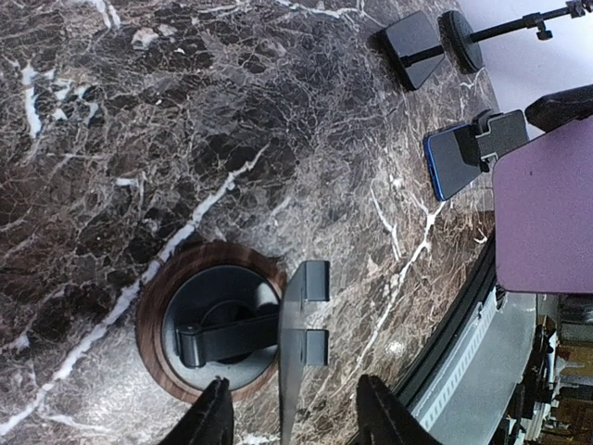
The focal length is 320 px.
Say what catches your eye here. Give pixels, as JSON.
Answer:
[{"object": "grey plate", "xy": [297, 343]}]

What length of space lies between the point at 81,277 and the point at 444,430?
0.454 m

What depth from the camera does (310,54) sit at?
21.4 centimetres

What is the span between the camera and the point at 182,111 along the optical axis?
15.8 centimetres

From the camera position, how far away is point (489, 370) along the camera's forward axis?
0.435 meters

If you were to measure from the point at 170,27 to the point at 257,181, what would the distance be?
0.107 metres

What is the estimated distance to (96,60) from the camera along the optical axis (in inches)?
5.06

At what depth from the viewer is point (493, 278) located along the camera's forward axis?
16.80 inches

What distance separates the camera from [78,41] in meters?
0.121

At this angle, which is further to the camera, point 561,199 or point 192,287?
point 192,287

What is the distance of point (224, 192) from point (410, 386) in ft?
0.869

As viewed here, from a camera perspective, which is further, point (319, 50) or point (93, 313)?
point (319, 50)

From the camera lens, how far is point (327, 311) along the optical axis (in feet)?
0.702

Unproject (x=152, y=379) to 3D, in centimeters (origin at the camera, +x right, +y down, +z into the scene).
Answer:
(-7.1, 8.1, 14.2)

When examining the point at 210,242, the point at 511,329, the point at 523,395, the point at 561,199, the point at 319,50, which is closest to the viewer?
the point at 561,199

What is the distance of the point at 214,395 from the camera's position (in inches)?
3.10

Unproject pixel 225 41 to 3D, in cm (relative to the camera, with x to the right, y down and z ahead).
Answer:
(-3.9, -11.3, 17.3)

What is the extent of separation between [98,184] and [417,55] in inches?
12.78
